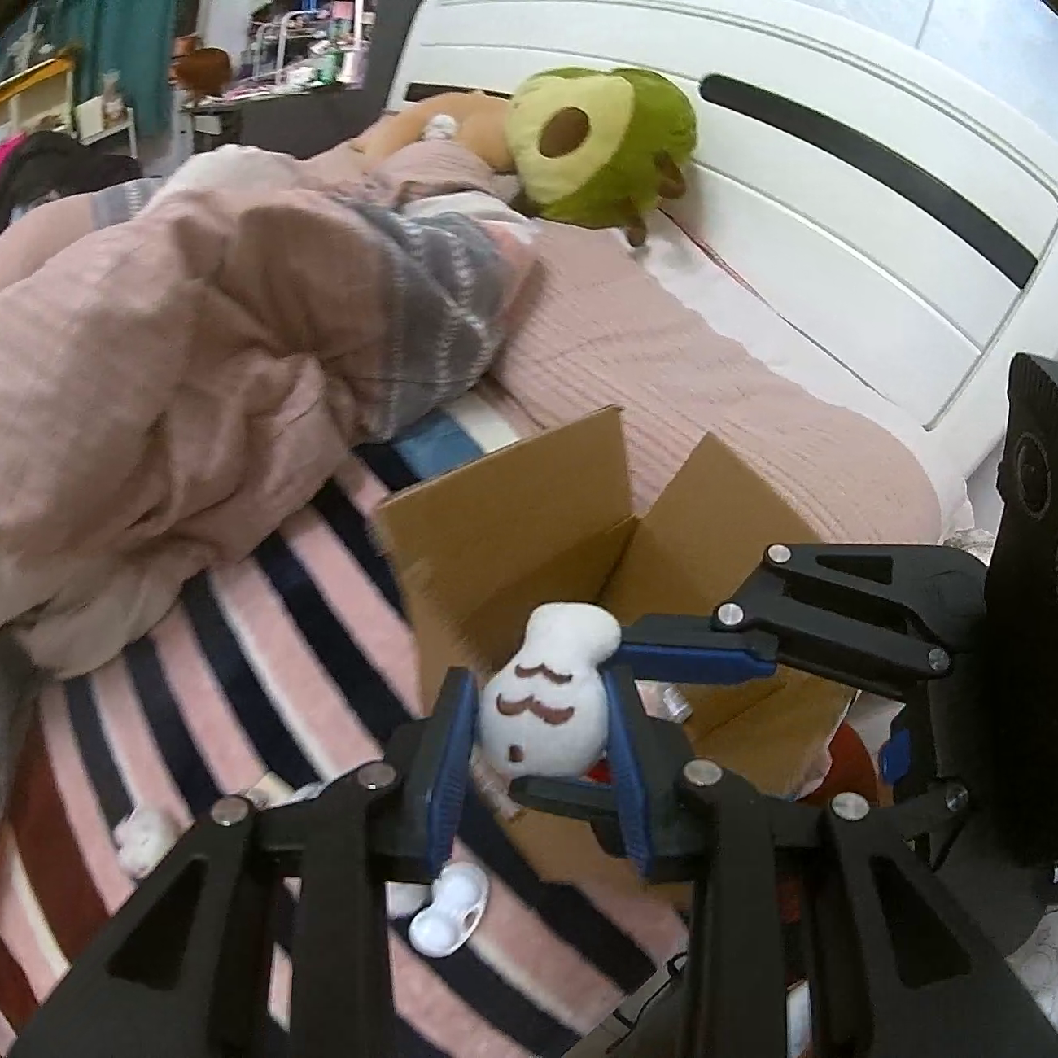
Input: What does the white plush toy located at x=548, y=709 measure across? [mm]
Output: 29mm wide.
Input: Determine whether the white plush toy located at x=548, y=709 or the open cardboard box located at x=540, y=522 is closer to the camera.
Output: The white plush toy, it seems.
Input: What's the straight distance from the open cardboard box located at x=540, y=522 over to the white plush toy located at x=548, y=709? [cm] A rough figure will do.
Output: ~15cm
